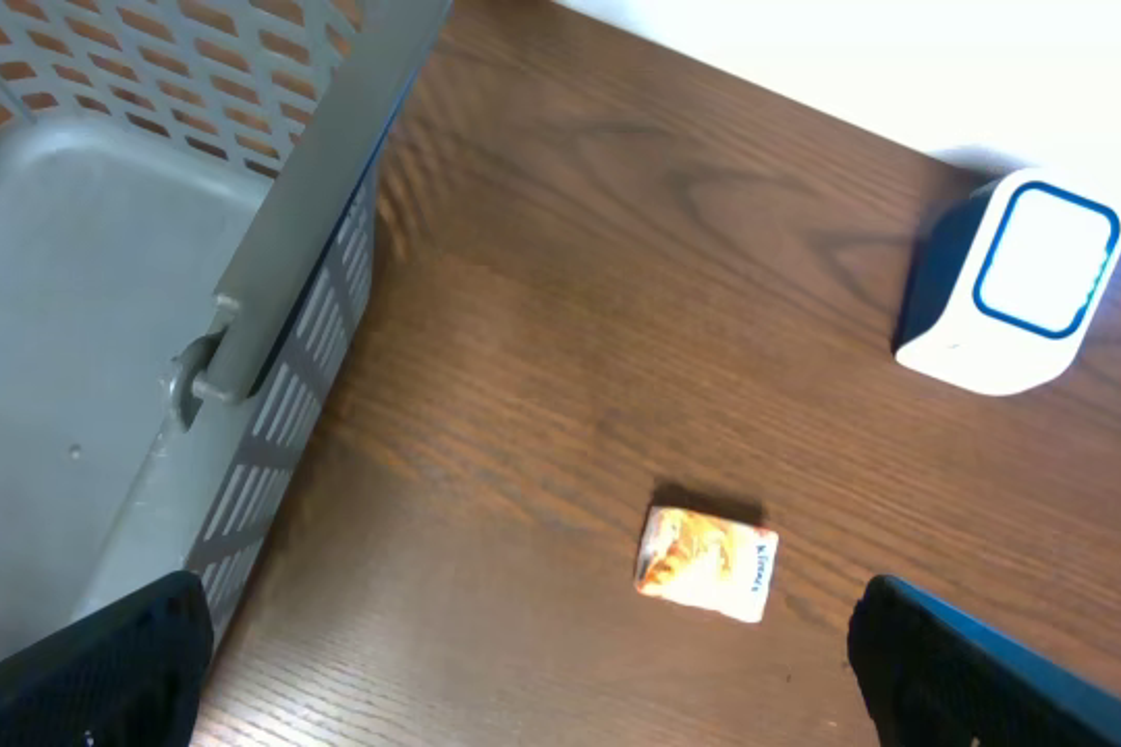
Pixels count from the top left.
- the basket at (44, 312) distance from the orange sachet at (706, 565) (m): 0.41
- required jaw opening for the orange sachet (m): 0.05
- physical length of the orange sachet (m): 0.08
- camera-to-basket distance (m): 0.39
